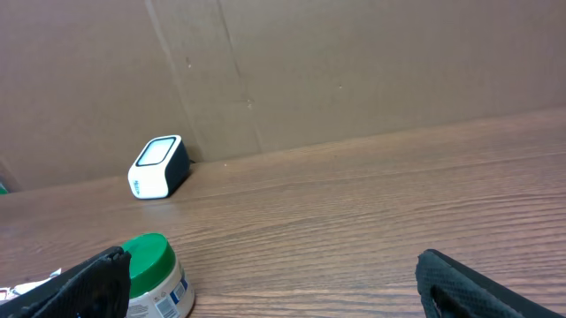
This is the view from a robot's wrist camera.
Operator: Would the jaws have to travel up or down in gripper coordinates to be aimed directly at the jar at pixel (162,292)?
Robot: down
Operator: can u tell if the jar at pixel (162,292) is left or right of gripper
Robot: left
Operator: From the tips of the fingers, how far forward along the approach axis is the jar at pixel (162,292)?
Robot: 4.9 in
